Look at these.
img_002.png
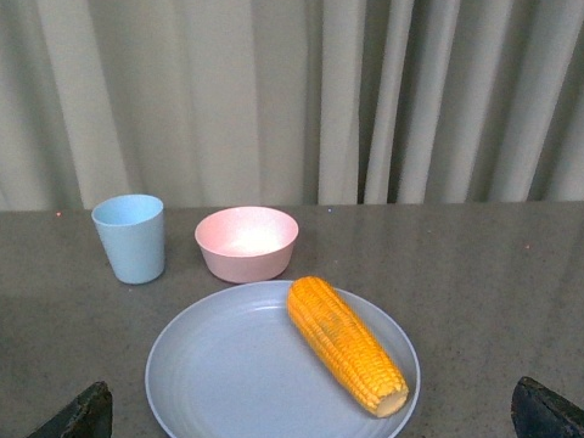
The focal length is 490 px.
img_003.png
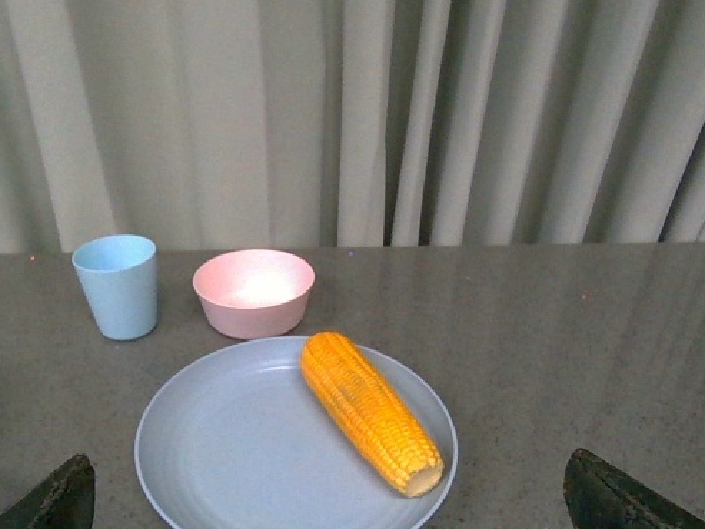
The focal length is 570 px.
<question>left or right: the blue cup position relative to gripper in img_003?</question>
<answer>left</answer>
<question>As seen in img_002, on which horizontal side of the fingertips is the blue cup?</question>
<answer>left</answer>
